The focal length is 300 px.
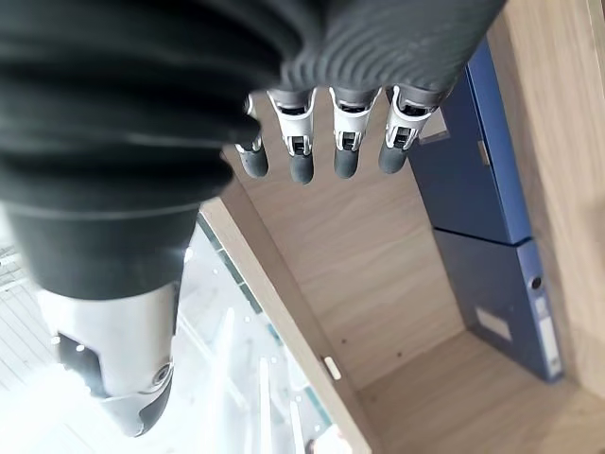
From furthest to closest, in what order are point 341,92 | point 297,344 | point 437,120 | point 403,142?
point 437,120, point 297,344, point 403,142, point 341,92

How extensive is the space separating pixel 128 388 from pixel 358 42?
0.317ft

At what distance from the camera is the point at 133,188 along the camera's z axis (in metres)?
0.047

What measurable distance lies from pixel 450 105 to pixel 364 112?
0.364m

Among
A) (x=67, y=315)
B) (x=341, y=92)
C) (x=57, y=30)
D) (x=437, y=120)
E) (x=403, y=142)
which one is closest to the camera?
(x=57, y=30)

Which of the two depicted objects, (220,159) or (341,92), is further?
(341,92)

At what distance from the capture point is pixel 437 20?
0.065 meters

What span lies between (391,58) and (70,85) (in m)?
0.074

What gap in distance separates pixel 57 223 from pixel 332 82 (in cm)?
7.7

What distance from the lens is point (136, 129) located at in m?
0.044

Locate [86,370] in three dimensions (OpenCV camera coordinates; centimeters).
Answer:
(-4.2, 2.7, 6.1)

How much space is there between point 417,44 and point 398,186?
58.0 cm

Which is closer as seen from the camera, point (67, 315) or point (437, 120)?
point (67, 315)

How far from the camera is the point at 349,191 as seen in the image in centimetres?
60.1

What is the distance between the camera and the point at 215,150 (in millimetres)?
60

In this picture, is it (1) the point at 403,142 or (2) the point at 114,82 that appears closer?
(2) the point at 114,82

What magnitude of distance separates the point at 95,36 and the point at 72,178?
0.062 feet

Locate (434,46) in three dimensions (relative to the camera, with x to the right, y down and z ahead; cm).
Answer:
(3.8, -5.0, 7.6)

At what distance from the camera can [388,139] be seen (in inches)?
6.60

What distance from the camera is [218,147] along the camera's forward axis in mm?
61

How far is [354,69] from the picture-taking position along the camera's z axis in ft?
0.263

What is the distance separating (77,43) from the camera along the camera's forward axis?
0.036 metres

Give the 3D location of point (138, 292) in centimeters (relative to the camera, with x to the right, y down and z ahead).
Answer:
(-2.9, 1.0, 5.8)
